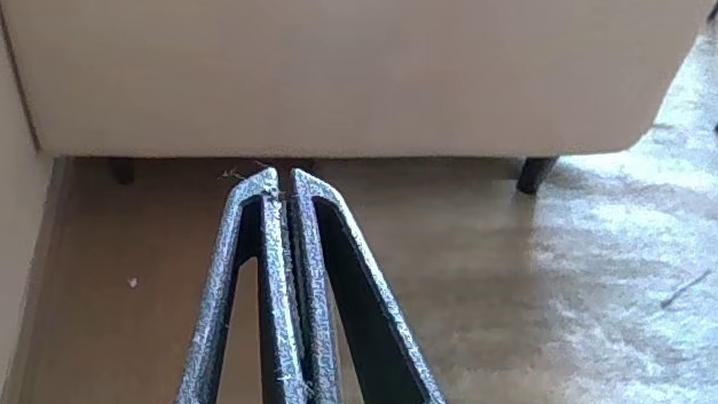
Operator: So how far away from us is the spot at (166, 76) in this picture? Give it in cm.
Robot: 90.9 centimetres.
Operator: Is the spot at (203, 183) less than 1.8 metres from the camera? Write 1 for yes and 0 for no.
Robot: 1
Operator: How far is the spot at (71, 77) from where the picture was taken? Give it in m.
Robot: 0.889 metres.
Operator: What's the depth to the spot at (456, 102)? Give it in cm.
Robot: 101.2 centimetres.
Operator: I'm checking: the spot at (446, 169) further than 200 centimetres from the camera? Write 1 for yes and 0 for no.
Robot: 0
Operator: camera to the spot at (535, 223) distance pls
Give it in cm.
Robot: 121.2 centimetres.
